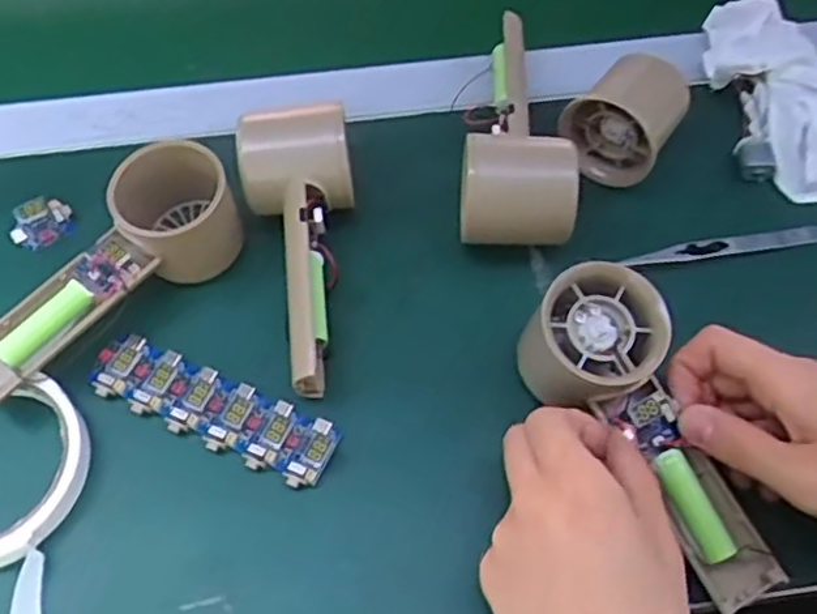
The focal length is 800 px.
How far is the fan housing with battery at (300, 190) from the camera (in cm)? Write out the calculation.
Opposite edges: (285, 109), (322, 398)
Physical span: about 15.1 cm
Span in pixels = sqrt((322 - 285)^2 + (398 - 109)^2) = 291 px
Distance = focal length * physical span / span in pixels = 800 * 15.1 / 291 = 41.5 cm
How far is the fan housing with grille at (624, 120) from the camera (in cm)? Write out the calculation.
Opposite edges: (579, 171), (685, 79)
Physical span: about 8.0 cm
Span in pixels = sqrt((685 - 579)^2 + (171 - 79)^2) = 140 px
Distance = focal length * physical span / span in pixels = 800 * 8.0 / 140 = 45.7 cm
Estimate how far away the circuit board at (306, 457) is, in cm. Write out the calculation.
Opposite edges: (332, 422), (289, 487)
Physical span: about 3.6 cm
Span in pixels = sqrt((332 - 289)^2 + (487 - 422)^2) = 78 px
Distance = focal length * physical span / span in pixels = 800 * 3.6 / 78 = 36.9 cm
